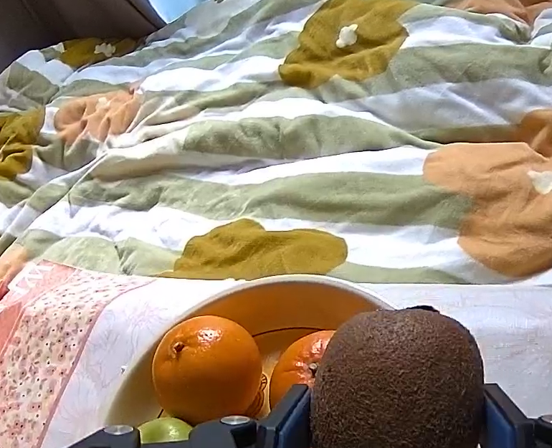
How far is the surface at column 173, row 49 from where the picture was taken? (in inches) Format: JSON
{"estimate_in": 51.4}
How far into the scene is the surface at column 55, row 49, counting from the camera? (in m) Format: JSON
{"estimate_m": 1.449}
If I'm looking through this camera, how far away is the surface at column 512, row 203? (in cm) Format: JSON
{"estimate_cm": 54.2}
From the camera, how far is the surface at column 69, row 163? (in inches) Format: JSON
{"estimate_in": 43.4}
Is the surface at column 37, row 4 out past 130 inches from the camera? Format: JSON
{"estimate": false}
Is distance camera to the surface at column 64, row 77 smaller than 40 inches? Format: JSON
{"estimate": false}
